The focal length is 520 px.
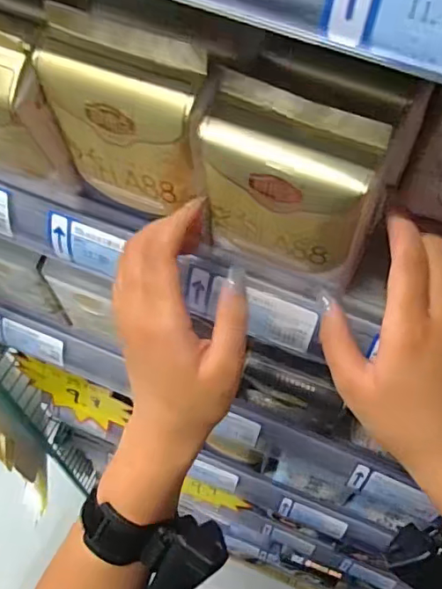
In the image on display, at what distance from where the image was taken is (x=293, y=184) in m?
0.269

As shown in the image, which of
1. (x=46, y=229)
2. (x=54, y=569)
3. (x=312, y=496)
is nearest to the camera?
(x=54, y=569)

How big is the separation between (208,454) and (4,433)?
0.966 feet

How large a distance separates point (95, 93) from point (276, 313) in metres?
0.163

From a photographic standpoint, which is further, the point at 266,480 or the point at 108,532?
the point at 266,480

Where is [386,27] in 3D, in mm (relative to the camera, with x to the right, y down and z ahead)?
(58, -90, 199)

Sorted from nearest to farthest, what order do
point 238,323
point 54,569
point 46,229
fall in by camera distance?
point 238,323 → point 54,569 → point 46,229

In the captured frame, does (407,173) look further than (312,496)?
No

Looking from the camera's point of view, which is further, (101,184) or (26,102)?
(101,184)

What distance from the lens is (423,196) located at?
14.73 inches

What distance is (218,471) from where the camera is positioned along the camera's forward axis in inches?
26.21

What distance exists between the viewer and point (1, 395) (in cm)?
69.3

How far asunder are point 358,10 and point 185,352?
0.168 m

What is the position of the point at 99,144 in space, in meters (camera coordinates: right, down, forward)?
(-0.067, -0.079, 0.313)

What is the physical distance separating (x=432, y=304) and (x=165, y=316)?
0.463ft

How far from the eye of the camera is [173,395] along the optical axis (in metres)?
0.286

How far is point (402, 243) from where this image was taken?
27.1cm

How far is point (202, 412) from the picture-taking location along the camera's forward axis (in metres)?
0.291

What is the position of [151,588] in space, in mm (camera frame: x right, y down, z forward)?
(-49, 201, 323)

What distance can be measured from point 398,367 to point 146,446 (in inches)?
6.07

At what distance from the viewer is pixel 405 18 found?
0.641 feet

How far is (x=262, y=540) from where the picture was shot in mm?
961

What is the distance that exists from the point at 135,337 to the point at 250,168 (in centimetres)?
10.8
